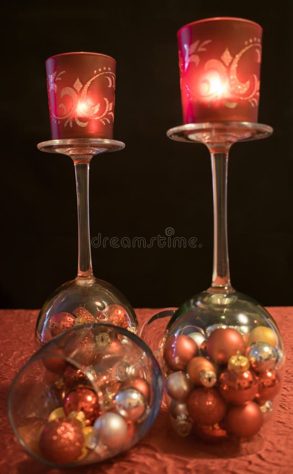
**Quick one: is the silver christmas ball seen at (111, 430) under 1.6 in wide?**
yes

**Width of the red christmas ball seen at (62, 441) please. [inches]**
Somewhere near 1.2 in.

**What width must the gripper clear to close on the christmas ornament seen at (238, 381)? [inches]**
Just about 1.1 in.

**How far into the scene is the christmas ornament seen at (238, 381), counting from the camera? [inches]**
Close to 21.8 in.

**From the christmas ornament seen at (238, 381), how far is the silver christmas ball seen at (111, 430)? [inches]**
3.7 in

